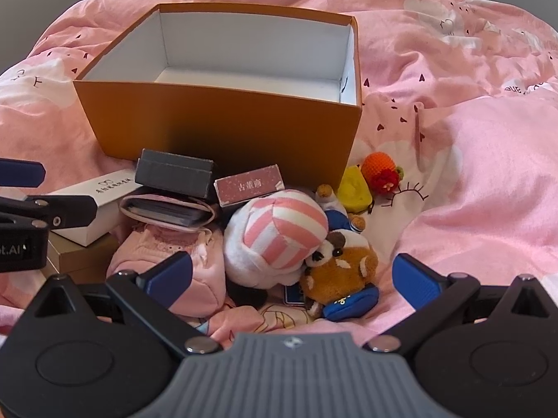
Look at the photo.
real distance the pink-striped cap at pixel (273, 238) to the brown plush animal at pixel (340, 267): 0.064m
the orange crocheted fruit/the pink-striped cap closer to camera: the pink-striped cap
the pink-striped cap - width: 0.059m
